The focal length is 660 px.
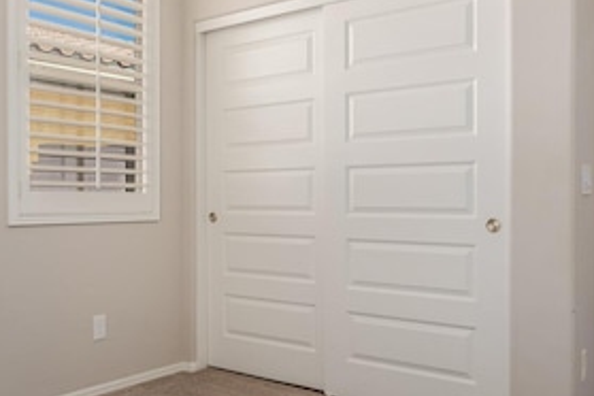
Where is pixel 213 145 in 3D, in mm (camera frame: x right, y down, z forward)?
(-510, -313, 3963)

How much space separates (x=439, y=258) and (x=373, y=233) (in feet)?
1.16

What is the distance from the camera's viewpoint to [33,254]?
10.3ft

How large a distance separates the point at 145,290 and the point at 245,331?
63 cm

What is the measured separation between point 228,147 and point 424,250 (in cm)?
135

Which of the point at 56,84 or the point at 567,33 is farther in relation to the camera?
the point at 56,84

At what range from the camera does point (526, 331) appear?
2.83m

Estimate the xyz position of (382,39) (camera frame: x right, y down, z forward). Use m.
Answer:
(0.40, -0.77, 3.27)

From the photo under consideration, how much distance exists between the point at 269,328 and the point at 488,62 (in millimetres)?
1854

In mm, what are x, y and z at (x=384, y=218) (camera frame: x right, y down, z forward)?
(416, 100, 3272)

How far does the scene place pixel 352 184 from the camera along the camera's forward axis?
338cm

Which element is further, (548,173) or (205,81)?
(205,81)

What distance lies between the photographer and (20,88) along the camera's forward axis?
3080mm

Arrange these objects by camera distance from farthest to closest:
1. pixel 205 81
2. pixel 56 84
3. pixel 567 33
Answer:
1. pixel 205 81
2. pixel 56 84
3. pixel 567 33

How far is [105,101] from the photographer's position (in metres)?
3.51

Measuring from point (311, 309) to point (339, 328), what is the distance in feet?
0.77

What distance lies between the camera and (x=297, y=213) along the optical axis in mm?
3648

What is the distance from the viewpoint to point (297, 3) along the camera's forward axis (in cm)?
355

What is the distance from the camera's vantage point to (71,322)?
3324 millimetres

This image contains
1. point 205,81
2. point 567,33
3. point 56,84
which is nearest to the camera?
point 567,33

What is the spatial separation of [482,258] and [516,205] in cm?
29

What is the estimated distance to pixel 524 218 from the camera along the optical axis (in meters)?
2.84
